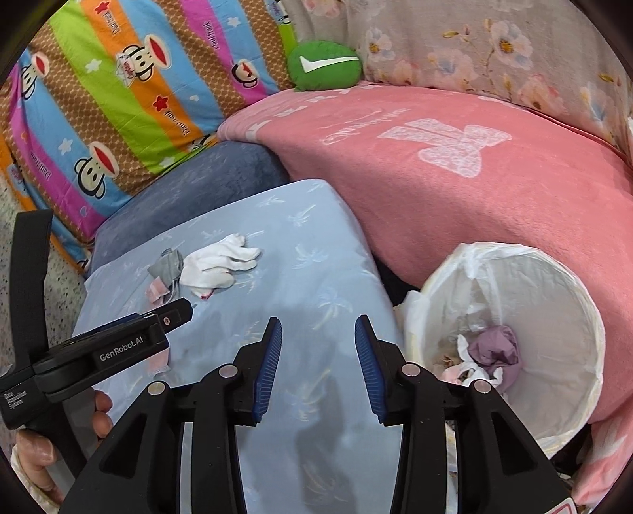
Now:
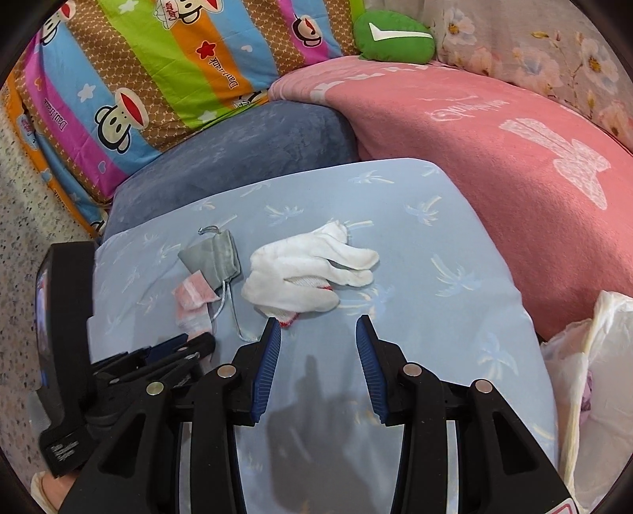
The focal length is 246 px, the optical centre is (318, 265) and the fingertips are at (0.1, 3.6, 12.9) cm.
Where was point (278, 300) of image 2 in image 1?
[198, 282]
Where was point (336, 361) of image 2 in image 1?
[229, 314]
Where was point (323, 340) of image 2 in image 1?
[224, 303]
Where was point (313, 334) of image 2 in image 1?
[219, 302]
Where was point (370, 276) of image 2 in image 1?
[253, 263]
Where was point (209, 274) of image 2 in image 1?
[165, 277]
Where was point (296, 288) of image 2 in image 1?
[208, 274]
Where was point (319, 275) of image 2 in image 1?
[222, 266]
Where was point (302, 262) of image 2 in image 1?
[212, 259]
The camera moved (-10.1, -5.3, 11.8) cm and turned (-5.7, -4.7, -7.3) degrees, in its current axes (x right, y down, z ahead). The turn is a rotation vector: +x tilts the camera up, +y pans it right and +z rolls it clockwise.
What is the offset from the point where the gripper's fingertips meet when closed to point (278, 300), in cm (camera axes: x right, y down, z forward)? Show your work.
In image 1: (198, 282)
Lens distortion: too large to triangulate
Estimated depth ≈ 18.7 cm
Right of the camera = (x - centre x) · depth / focal length = (278 - 318) · 18.7 / 246 = -3.0 cm
Down from the camera = (y - centre y) · depth / focal length = (300 - 265) · 18.7 / 246 = 2.7 cm
From the fingertips = (right, down, depth) - fingertips = (-3.0, 2.7, 18.7) - (0.1, 3.6, 12.9) = (-3.1, -0.9, 5.8) cm
Between the fingers? no
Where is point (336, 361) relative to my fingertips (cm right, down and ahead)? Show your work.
In image 1: (229, 314)
Lens distortion: too large to triangulate
Estimated depth ≈ 17.1 cm
Right of the camera ≈ 1.3 cm
Down from the camera ≈ 7.1 cm
From the fingertips = (right, down, depth) - fingertips = (1.3, 7.1, 17.1) - (0.1, 3.6, 12.9) = (1.2, 3.5, 4.2) cm
Between the fingers? no
